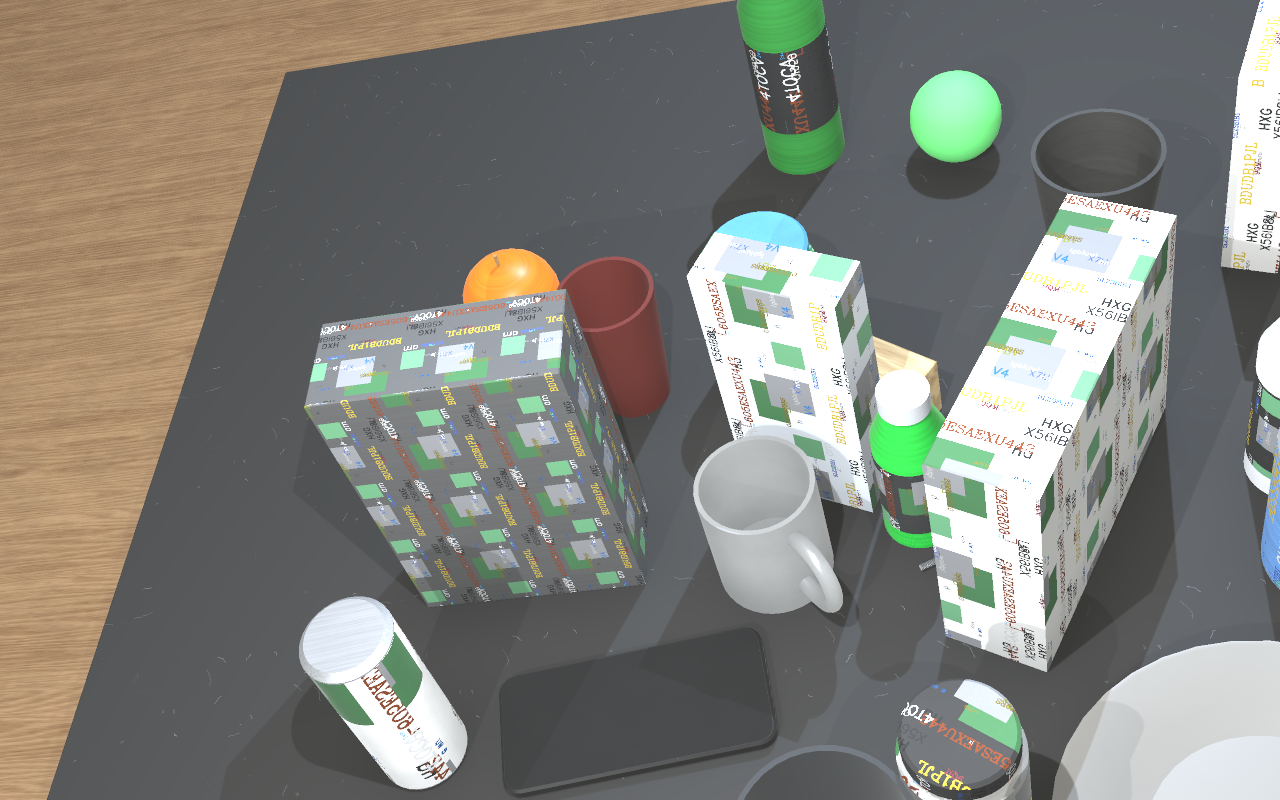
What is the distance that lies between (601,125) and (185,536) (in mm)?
469

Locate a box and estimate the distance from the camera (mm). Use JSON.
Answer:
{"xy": [793, 354], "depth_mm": 831}

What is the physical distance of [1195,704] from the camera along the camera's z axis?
0.783 meters

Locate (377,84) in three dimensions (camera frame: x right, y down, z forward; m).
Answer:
(-0.236, -0.284, 1.337)

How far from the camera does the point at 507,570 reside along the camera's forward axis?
36.08 inches

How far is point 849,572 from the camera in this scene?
897 millimetres

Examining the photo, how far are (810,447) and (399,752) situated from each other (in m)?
0.298

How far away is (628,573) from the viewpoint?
3.004 ft

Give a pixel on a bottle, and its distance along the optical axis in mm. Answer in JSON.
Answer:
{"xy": [904, 453], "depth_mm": 831}

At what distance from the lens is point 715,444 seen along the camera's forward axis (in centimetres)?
98.4

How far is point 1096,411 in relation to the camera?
2.486 feet

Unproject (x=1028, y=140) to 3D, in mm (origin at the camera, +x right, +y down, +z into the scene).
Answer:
(288, -192, 1101)

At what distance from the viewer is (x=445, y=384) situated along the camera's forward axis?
78.6 centimetres

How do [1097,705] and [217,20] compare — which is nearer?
[1097,705]

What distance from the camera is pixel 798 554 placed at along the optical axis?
853 mm

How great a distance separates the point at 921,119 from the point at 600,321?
280 mm

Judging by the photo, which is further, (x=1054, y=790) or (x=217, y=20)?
(x=217, y=20)

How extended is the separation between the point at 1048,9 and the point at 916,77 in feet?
0.408
